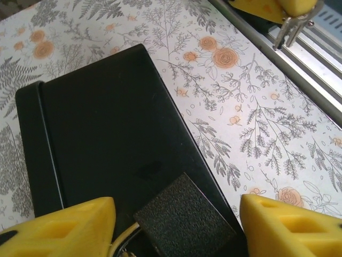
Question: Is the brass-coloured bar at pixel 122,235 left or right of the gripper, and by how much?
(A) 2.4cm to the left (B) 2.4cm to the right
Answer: (A) 2.4cm to the left

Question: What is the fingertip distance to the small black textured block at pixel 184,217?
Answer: 1.2cm

